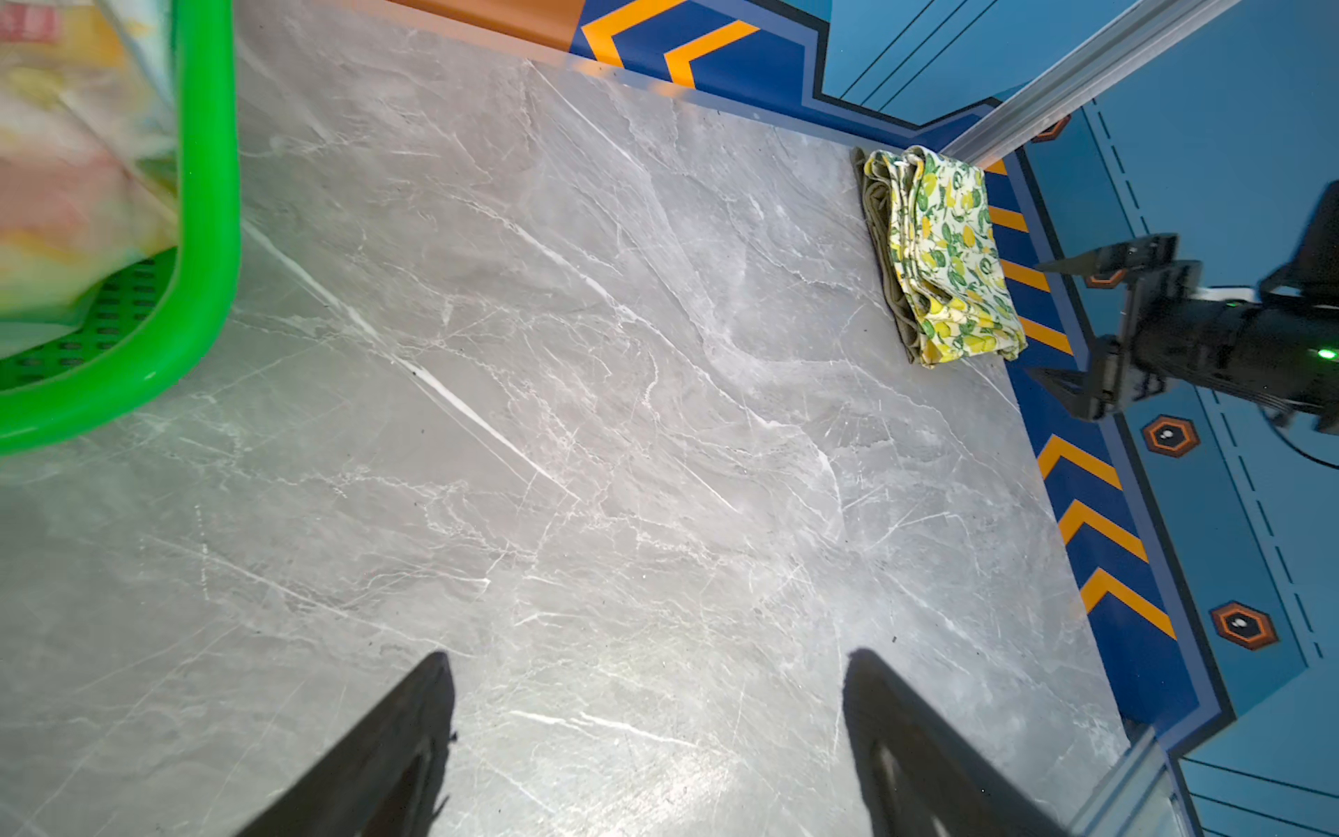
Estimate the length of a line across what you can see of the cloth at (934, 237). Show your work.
Physical size: about 21.3 cm
Edge pixels: (911, 148), (965, 356)
Size in the image = sqrt((965 - 911)^2 + (356 - 148)^2) = 215 px
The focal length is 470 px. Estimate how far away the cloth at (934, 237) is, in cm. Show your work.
Distance from the camera = focal length * physical size / size in the image = 470 * 21.3 / 215 = 46.6 cm
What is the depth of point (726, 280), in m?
0.410
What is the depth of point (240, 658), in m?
0.211
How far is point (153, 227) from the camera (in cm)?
20.2
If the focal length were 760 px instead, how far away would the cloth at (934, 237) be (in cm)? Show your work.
Distance from the camera = focal length * physical size / size in the image = 760 * 21.3 / 215 = 75.3 cm
